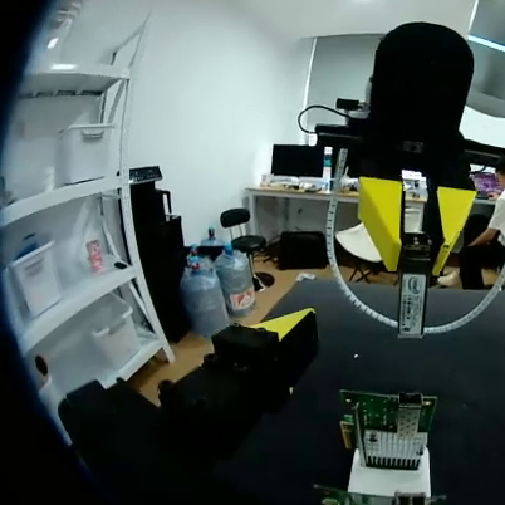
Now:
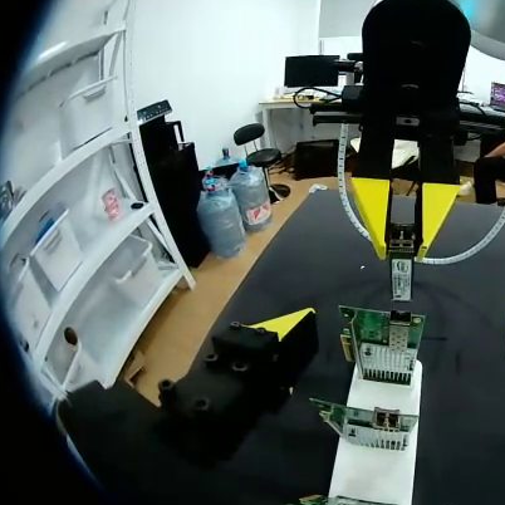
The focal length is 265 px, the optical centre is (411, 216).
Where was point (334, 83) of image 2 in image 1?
[318, 174]
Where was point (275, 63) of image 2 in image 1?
[263, 150]
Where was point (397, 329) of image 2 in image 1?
[406, 413]
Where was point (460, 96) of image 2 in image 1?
hidden
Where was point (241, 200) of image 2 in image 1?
[225, 283]
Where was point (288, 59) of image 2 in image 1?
[275, 147]
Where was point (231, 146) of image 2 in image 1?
[217, 227]
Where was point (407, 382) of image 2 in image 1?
[416, 467]
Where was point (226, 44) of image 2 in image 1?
[219, 122]
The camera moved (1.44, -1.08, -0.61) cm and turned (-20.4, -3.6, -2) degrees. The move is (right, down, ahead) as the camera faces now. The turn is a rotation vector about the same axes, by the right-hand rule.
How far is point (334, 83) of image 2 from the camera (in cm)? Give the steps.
Same point in image 1: (318, 174)
Lens distortion: too large to triangulate
Estimated depth ≈ 250.2 cm
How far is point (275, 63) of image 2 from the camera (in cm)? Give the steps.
Same point in image 1: (263, 150)
Lens distortion: too large to triangulate
Estimated depth ≈ 221.4 cm
